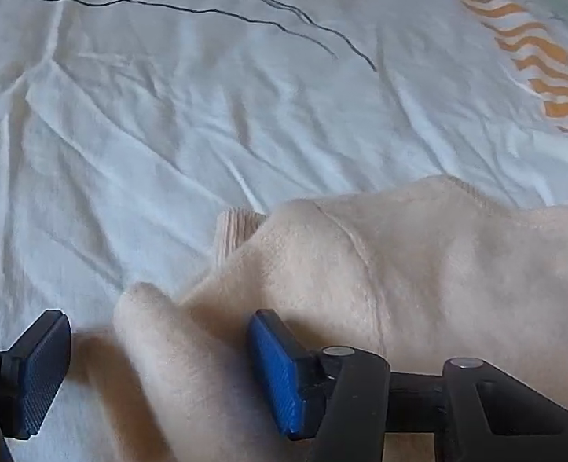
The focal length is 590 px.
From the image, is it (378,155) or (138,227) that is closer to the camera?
(138,227)

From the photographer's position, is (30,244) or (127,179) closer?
(30,244)

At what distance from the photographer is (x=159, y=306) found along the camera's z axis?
0.438ft

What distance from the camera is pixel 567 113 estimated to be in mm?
388

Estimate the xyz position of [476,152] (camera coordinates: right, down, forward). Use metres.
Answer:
(0.098, -0.038, 0.283)

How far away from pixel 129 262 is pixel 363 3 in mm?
267

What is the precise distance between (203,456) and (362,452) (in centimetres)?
5.5

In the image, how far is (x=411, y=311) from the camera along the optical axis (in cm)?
16.5

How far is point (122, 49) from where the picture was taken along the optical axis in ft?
0.77

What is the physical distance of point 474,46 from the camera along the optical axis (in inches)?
15.38

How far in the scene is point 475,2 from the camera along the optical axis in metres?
0.50

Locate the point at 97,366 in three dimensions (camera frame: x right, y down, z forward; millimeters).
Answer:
(-44, 34, 135)

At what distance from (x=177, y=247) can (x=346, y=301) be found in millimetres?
54

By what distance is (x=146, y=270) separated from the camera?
165mm

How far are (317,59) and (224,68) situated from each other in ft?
0.18

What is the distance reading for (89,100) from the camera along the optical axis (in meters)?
0.20

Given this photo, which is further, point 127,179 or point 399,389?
point 127,179

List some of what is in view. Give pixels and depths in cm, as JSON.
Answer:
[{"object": "white sheet", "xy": [10, 108], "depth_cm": 18.8}, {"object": "small cream knitted garment", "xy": [441, 281], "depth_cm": 17.9}]
